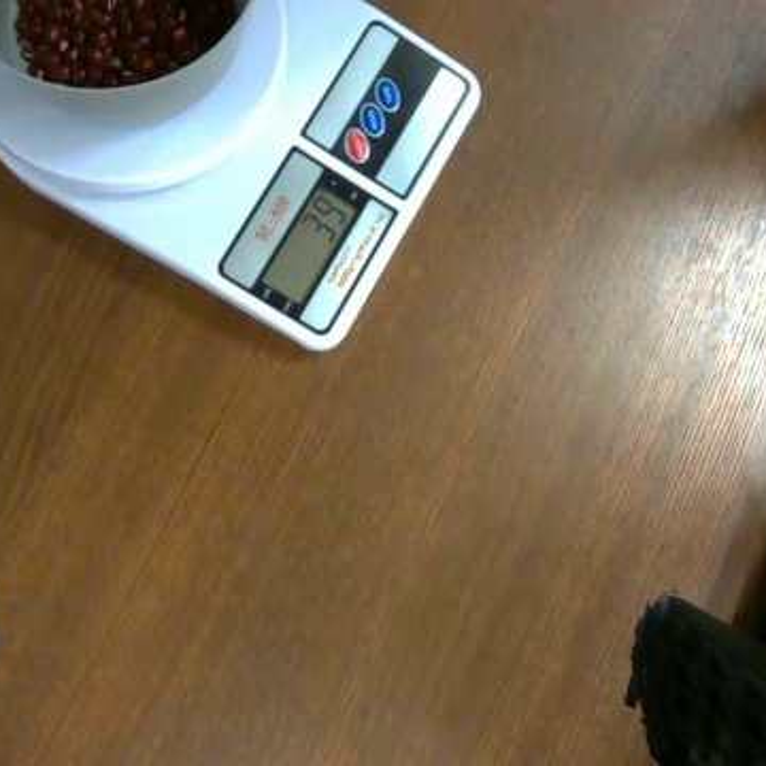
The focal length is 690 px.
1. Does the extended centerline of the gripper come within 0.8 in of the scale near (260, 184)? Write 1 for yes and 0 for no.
0
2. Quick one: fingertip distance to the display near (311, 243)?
231 mm in a straight line.
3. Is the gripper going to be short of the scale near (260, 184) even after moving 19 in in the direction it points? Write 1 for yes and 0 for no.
0
